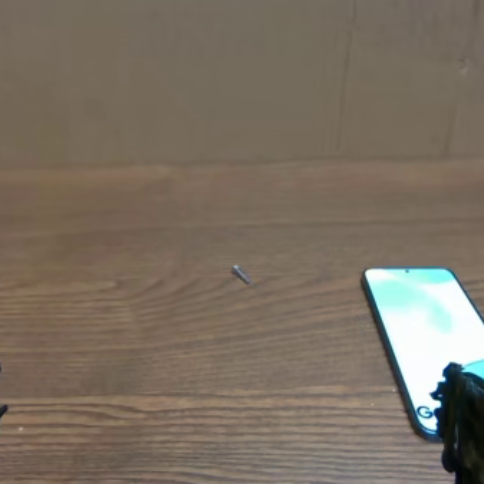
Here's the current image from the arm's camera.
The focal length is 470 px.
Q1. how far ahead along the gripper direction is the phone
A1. 190 mm.

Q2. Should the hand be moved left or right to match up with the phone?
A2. Right.

